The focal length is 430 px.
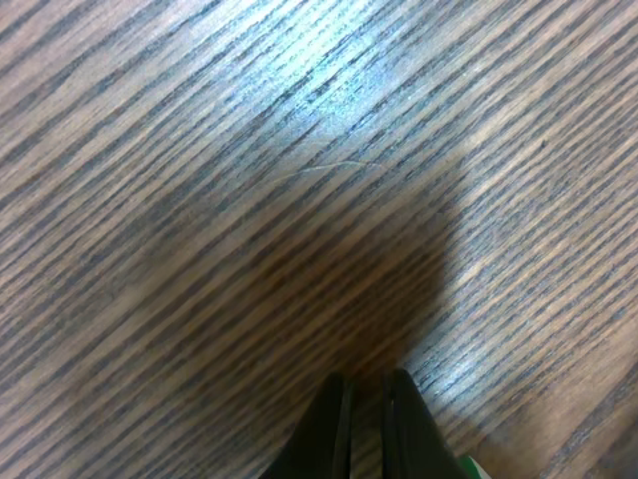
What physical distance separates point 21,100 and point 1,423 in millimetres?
68

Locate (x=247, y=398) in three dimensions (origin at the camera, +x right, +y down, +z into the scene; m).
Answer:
(-0.015, 0.035, 0.097)

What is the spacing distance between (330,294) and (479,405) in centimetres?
4.4

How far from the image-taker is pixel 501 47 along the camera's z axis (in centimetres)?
8.6

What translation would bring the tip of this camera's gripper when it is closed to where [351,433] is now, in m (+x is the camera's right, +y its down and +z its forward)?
(-0.001, 0.010, 0.003)

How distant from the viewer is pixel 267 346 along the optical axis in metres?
0.095

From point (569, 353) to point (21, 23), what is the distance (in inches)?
5.24

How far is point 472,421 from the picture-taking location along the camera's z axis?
0.320ft

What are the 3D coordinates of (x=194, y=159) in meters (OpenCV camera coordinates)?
(-0.025, -0.016, 0.090)

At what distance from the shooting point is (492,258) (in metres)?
0.092

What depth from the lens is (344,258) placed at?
0.093m

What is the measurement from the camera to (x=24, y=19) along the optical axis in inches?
3.42

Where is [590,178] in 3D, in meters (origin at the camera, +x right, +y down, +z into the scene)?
(0.060, -0.013, 0.090)

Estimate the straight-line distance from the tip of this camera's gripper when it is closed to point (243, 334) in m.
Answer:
0.028

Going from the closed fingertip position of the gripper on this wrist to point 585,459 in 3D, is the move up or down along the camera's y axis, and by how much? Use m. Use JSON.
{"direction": "down", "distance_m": 0.020}

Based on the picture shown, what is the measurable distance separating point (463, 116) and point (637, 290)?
0.058 metres

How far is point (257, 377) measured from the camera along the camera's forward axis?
9.6 centimetres

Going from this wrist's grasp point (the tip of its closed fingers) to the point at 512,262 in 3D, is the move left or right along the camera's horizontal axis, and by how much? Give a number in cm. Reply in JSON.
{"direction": "right", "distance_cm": 3.5}

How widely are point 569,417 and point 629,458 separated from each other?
0.80 inches

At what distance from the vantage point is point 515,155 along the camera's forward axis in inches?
3.51

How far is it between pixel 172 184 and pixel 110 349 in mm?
38

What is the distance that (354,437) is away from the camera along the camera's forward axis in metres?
0.098
